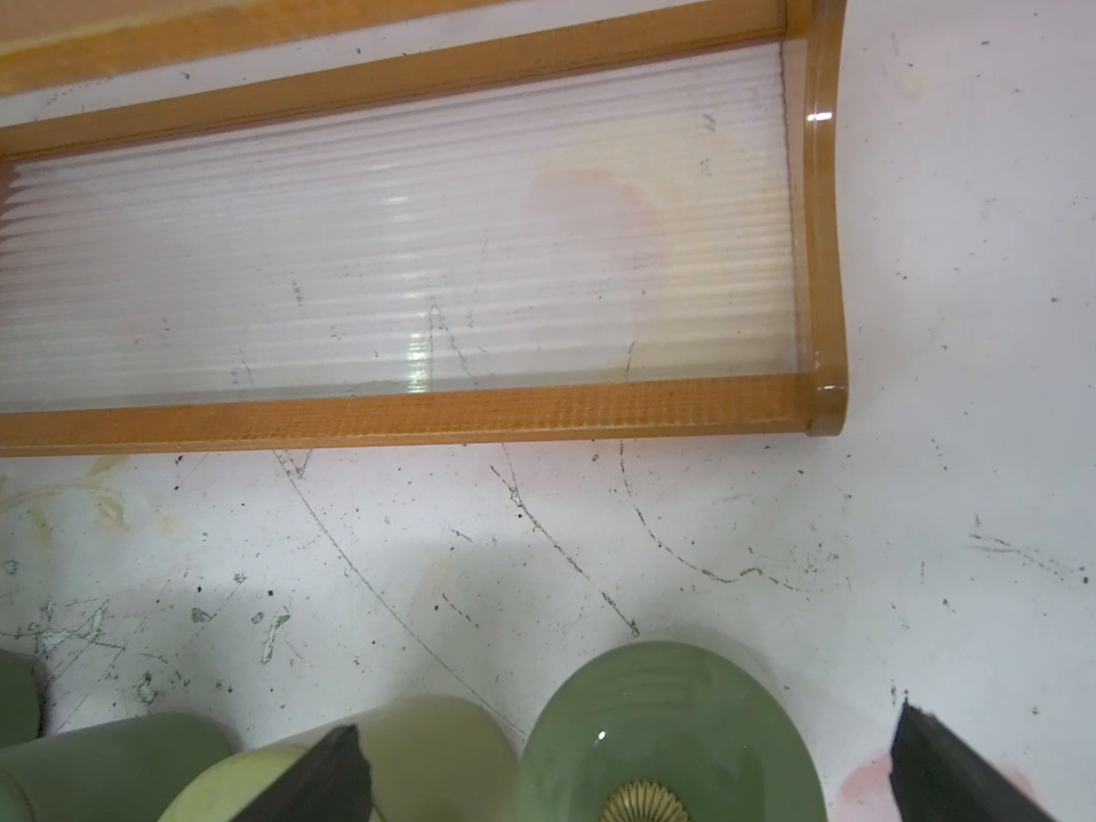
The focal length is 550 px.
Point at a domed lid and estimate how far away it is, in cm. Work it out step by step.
Position in the image: (663, 721)
Edges: (518, 791), (821, 791)
Apparent span = 821 - 518 = 303 px
Physical span ≈ 8.1 cm
Depth = focal length × physical span / apparent span = 550 × 8.1 / 303 = 14.7 cm
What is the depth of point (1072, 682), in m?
0.185
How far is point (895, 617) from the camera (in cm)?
20.0
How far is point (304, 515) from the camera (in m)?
0.255
